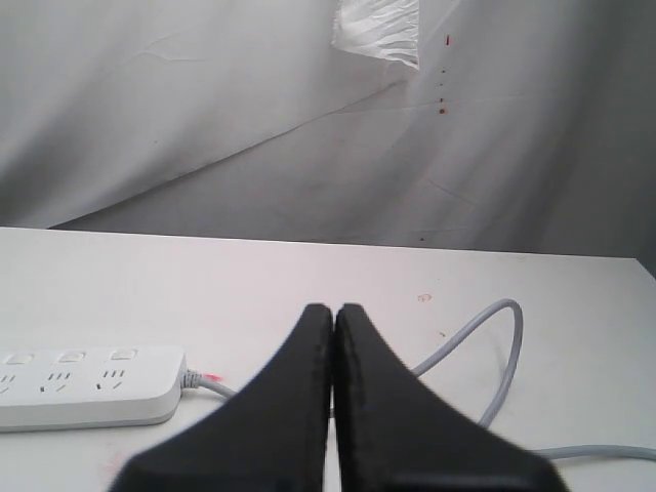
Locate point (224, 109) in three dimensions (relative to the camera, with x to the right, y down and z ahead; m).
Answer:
(-0.181, -0.204, 0.896)

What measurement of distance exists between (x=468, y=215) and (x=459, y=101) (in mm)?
207

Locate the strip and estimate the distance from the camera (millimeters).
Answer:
(82, 384), 389 millimeters

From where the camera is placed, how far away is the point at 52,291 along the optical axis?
22.56 inches

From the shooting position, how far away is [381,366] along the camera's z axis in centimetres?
8.6

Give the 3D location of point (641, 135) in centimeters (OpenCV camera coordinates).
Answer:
(51.8, -14.7, 84.2)

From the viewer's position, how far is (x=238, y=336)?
497 mm

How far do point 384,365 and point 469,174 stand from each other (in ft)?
2.80

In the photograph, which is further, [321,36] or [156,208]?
[156,208]

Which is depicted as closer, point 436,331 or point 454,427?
point 454,427

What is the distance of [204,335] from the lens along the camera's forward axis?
49.8cm

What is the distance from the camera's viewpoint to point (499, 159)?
0.88 m

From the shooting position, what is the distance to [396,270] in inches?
24.40

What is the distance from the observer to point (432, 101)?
0.86 m

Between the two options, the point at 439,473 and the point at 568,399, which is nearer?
the point at 439,473

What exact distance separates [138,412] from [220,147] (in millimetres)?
613

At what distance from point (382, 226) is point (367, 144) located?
0.16 meters

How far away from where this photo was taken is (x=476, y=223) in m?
0.93
